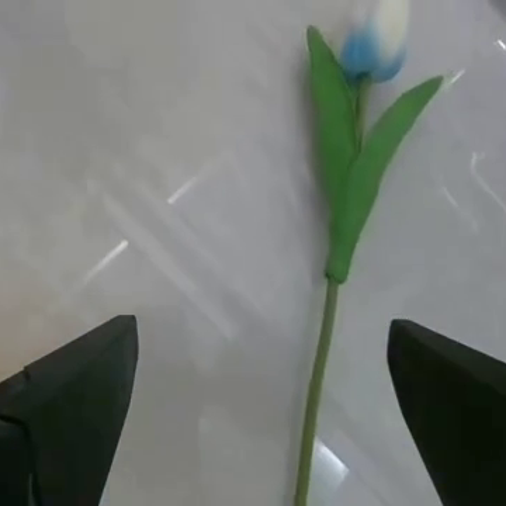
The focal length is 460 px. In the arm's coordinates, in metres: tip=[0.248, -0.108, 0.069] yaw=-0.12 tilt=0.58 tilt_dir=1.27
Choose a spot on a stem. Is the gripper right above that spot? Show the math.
Stem: at (311, 415)
Spot straight below the gripper: (228, 339)
Error right in the picture ~ 0.034 m
Error up in the picture ~ -0.030 m
Picture right, in the arm's axes = (cos(yaw), sin(yaw)) = (cos(-0.12), sin(-0.12)) = (0.993, -0.120)
Picture up, in the arm's axes = (-sin(yaw), cos(yaw)) = (0.120, 0.993)
Move = error right * picture right + error up * picture up = 0.034 * (0.993, -0.120) + (-0.030) * (0.120, 0.993) = (0.030, -0.034) m
Goal = tip + move = (0.248, -0.108) + (0.030, -0.034) = (0.278, -0.142) m
Distance to move = sqrt(0.030**2 + (-0.034)**2) = 0.045 m
Lined up (within 0.02 m)? 0.045 >= 0.02, so no
